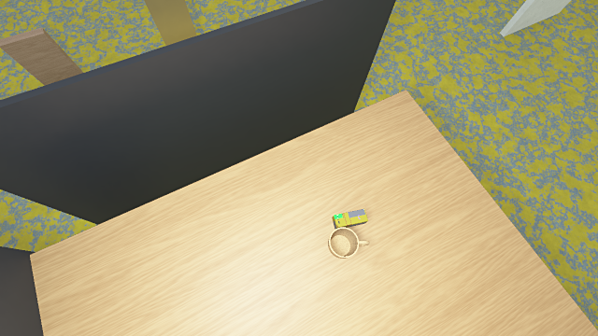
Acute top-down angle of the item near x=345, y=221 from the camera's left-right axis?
12 degrees.
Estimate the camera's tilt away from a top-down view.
23 degrees.
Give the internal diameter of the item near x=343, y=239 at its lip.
7.1 cm.
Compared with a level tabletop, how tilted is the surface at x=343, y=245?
1 degree.
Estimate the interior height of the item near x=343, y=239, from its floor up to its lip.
6.0 cm.
